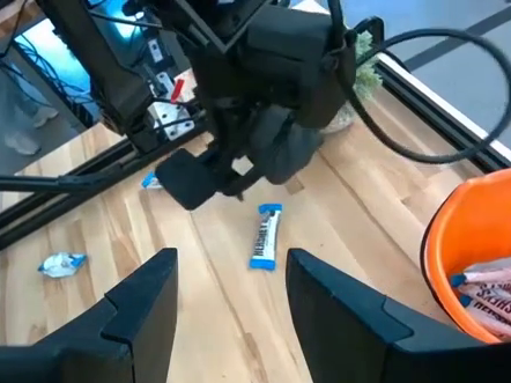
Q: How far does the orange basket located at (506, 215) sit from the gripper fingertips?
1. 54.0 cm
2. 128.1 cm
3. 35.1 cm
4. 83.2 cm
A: 3
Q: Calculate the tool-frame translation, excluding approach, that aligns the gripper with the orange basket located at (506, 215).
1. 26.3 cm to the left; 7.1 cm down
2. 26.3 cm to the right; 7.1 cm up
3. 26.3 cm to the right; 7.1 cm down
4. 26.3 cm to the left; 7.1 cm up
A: 3
